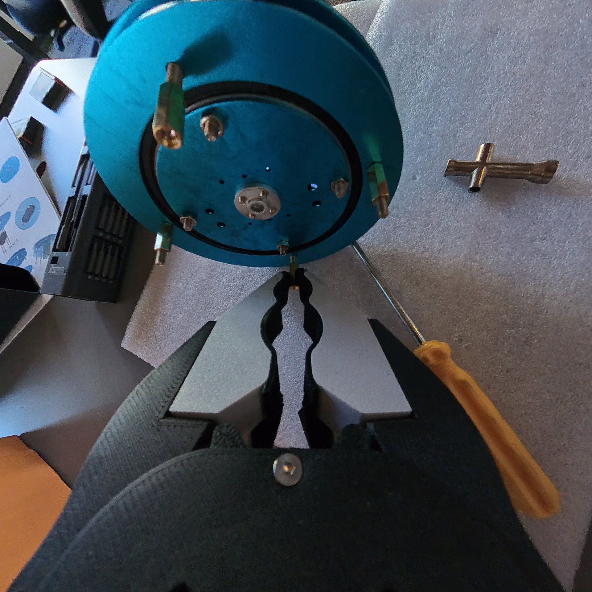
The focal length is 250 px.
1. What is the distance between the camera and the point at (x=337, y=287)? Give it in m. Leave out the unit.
0.151
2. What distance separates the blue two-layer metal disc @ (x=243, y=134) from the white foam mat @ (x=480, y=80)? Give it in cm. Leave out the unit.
15.9
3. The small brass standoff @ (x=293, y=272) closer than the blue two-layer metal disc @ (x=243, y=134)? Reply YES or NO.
NO.
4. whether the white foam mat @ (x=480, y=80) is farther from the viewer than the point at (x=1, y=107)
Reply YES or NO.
NO.
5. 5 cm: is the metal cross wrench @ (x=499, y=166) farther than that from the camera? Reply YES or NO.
YES.
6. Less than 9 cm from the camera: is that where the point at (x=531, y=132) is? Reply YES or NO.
NO.
